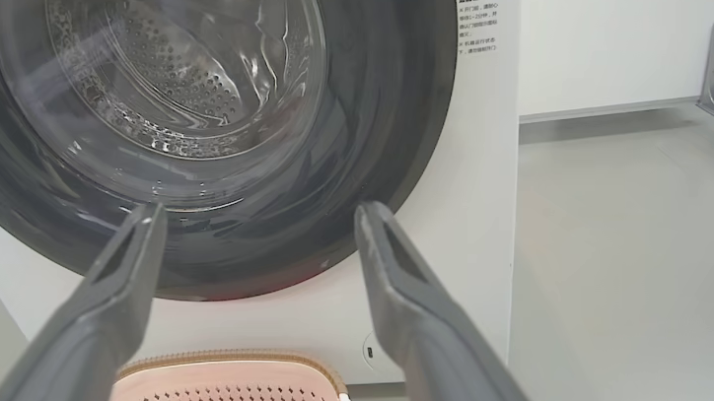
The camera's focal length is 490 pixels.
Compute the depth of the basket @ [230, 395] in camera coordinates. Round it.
0.53 m
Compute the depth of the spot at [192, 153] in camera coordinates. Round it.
0.48 m
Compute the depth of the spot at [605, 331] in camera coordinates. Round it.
0.69 m
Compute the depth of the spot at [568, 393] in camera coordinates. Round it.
0.62 m
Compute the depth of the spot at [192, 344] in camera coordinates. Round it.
0.56 m
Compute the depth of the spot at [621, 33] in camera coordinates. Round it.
1.01 m
